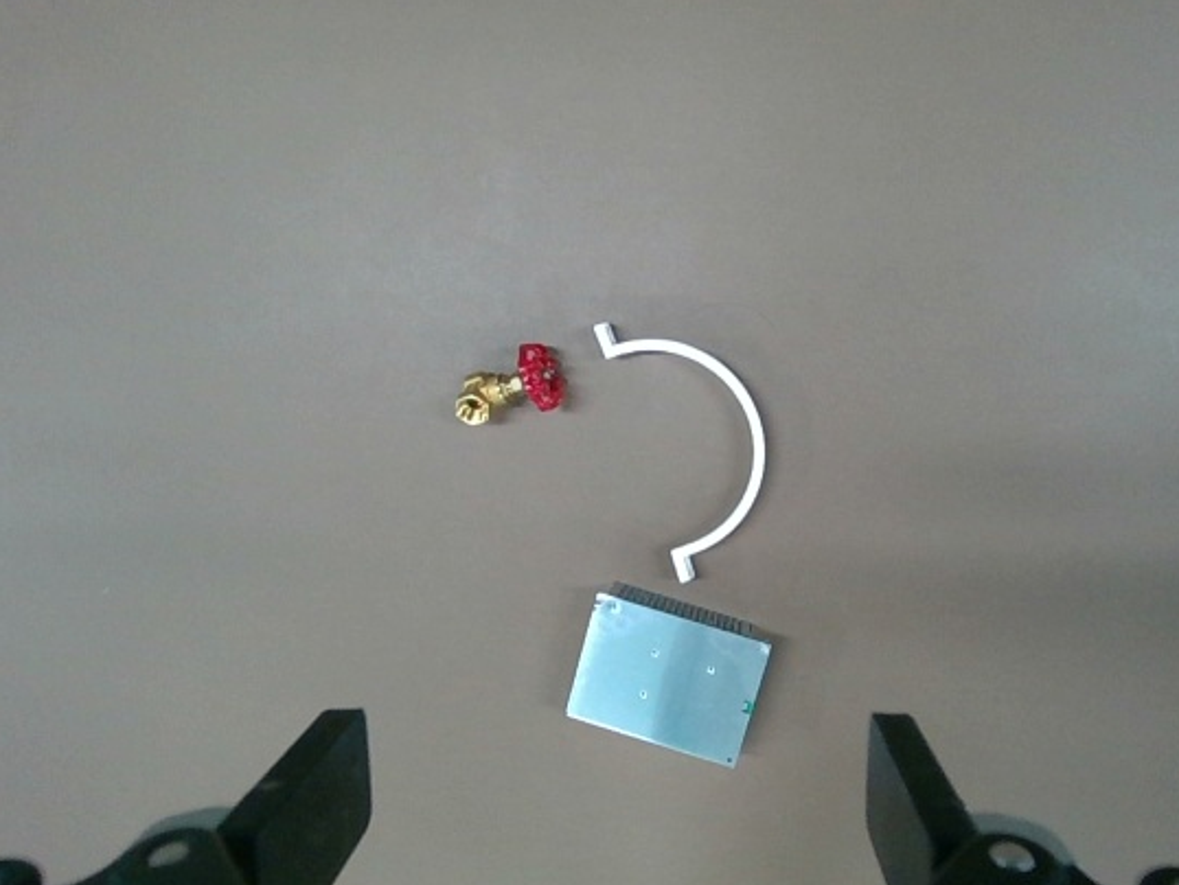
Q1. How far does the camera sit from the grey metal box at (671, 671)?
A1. 61 centimetres

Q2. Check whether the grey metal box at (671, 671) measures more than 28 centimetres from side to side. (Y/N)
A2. N

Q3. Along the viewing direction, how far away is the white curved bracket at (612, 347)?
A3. 62 centimetres

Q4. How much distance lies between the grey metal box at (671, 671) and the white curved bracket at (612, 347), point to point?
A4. 24 centimetres

